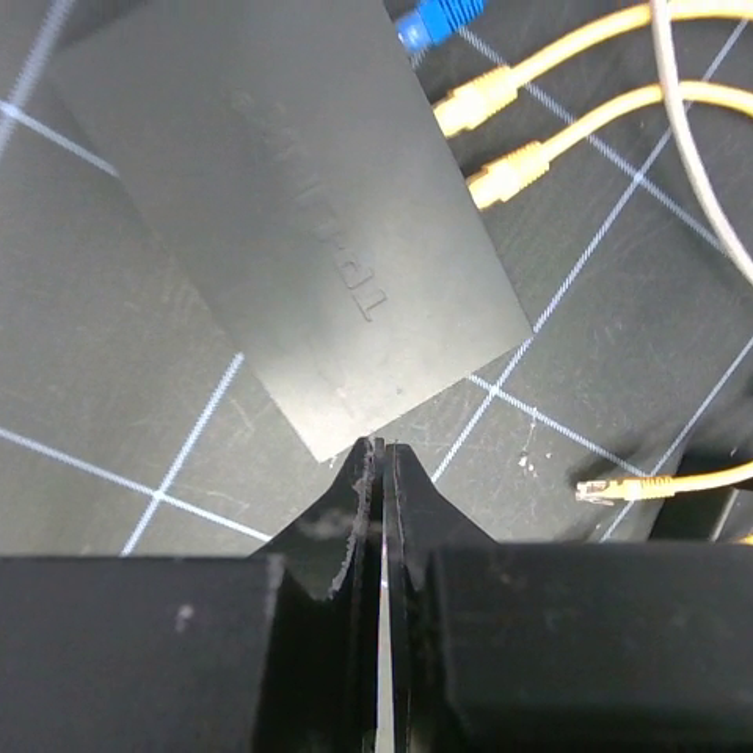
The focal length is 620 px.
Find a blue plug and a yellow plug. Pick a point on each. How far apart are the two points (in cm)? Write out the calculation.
Blue plug: pixel (432, 22), depth ≈ 20.4 cm
Yellow plug: pixel (463, 110), depth ≈ 21.6 cm
Gap in the image plane ≈ 2.7 cm
Depth gap = 21.6 − 20.4 = 1.2 cm
Straight-line distance = √(gap in the image plane² + depth gap²) = √(2.7² + 1.2²) = 3.0 cm
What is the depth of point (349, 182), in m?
0.208
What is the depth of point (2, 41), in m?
0.193
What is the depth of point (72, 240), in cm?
21.7
